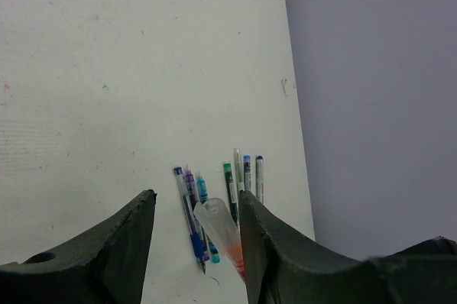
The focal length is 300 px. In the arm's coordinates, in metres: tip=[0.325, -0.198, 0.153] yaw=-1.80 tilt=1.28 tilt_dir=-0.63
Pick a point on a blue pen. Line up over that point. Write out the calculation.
Blue pen: pixel (177, 170)
Spot straight below the gripper: (54, 200)
Error right in the picture ≈ 0.138 m
Error up in the picture ≈ 0.041 m
Picture right, in the arm's axes = (cos(yaw), sin(yaw)) = (cos(-1.80), sin(-1.80)) = (-0.227, -0.974)
Picture up, in the arm's axes = (-sin(yaw), cos(yaw)) = (0.974, -0.227)
Move = error right · picture right + error up · picture up = 0.138 · (-0.227, -0.974) + 0.041 · (0.974, -0.227) = (0.009, -0.144) m
Goal = tip + move = (0.325, -0.198) + (0.009, -0.144) = (0.334, -0.342) m
Distance to move = √(0.009² + (-0.144)²) = 0.144 m
Lined up already (within 0.02 m)? 0.144 ≥ 0.02, so no
